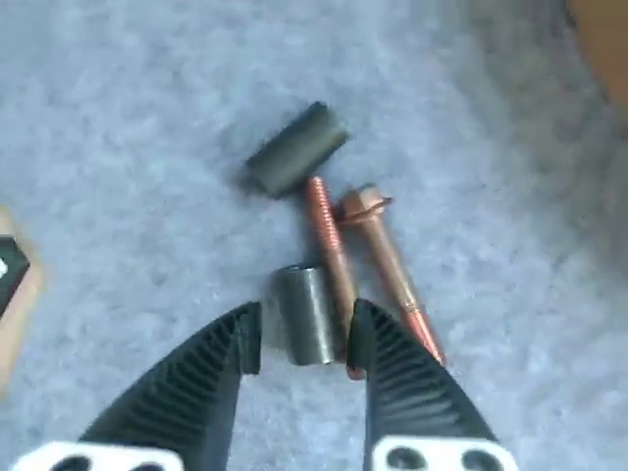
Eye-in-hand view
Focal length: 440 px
Query: Work out how far the spot at pixel <361, 16> is from the spot at pixel <222, 65>. I need it in inches. Roughly is fine. Leave out the unit.
Result: 2
Query: Tell me how far into the scene the spot at pixel <28, 356> sits, measured from the camera. I need it in inches. Roughly is fine. Leave out the unit.
Result: 7
Query: Please tell me the depth of the upright black sleeve seen at <309, 315> as seen from the camera. I need it in inches. Roughly is fine. Leave out the unit.
Result: 6
